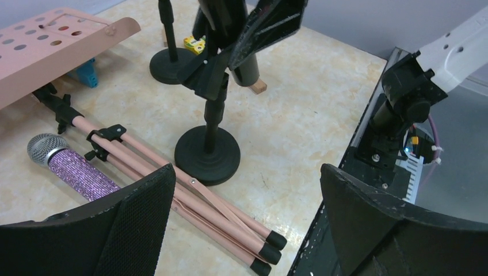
(1) am i left of the wooden block near (261,87)
Solution: yep
(2) Given the gripper's current pointing direction, how far ahead of the fingertips is the wooden block near (261,87)? Report lengths in mm. Roughly is fine. Use a full sentence.
Solution: The wooden block near (261,87) lies ahead of the gripper tips, along the gripper axis, by 338 millimetres.
(3) how much left or right till im lined up with the purple-glitter microphone near (49,152)
Report lengths in mm. Roughly is fine. Use a full sentence.
Solution: The left/right displacement of the purple-glitter microphone near (49,152) relative to the tool tip is 293 millimetres left.
(4) How far should the end effector advance along its axis to be level with the purple-glitter microphone near (49,152)? Report lengths in mm. Roughly is fine. Use a full sentence.
Solution: Only counting the approach direction, the purple-glitter microphone near (49,152) is forward of the fingertip plane by 135 millimetres.
